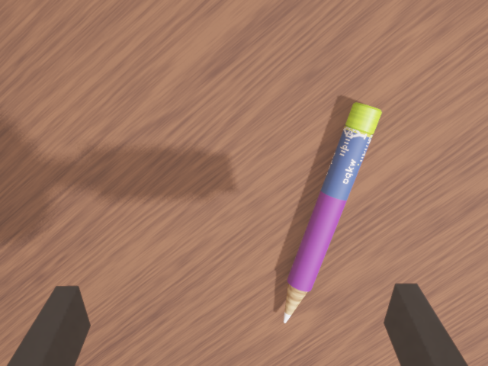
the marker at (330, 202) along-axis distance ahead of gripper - 7.7 cm.
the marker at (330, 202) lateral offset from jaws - 5.0 cm to the right.
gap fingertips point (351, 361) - 15.1 cm.
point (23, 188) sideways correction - 12.4 cm to the left.
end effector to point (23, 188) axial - 9.7 cm.
